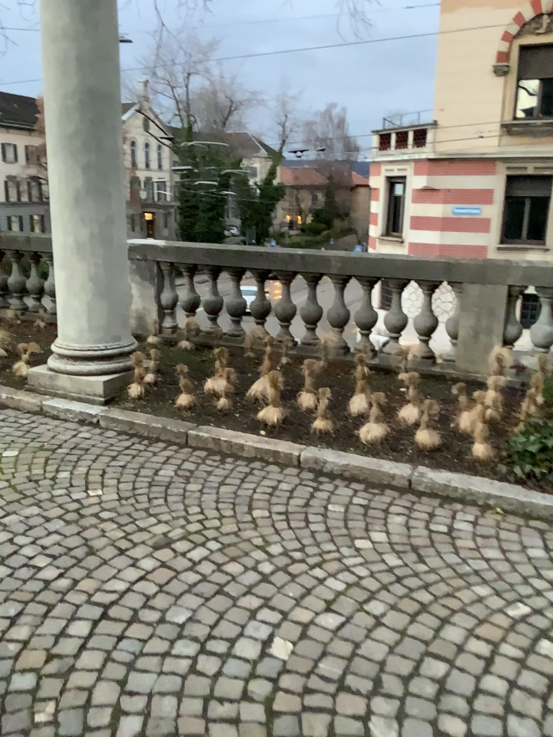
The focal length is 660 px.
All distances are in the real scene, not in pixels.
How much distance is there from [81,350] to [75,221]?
94cm

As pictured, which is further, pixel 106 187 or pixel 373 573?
pixel 106 187

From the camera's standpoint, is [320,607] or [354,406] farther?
[354,406]

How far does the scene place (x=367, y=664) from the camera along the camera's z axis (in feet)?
7.62

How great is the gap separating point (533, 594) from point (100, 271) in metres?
3.56

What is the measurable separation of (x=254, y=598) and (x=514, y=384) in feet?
8.58

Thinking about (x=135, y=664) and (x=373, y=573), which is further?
(x=373, y=573)

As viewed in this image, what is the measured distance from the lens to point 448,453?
3.90m

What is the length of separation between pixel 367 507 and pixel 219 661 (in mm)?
1387

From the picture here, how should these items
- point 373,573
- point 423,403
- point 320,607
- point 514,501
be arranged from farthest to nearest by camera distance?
point 423,403 → point 514,501 → point 373,573 → point 320,607

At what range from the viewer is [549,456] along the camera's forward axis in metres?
3.61

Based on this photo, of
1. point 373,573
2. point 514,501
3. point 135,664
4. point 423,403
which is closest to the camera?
point 135,664

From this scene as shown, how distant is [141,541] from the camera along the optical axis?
3084 millimetres

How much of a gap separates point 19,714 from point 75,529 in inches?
46.1

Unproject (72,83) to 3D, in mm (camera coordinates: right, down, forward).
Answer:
(-1388, -1937, 4497)

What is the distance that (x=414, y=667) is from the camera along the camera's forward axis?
231 cm

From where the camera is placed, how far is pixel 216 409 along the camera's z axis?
15.1 feet

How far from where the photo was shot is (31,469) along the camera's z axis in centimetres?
382

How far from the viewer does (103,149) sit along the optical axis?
464 centimetres

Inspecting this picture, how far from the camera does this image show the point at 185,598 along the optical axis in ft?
8.73

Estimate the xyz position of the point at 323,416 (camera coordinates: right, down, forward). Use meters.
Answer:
(0.31, 0.32, 4.44)

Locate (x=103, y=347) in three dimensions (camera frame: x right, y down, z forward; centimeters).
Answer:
(-130, -16, 498)

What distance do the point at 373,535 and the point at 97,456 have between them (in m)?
1.79
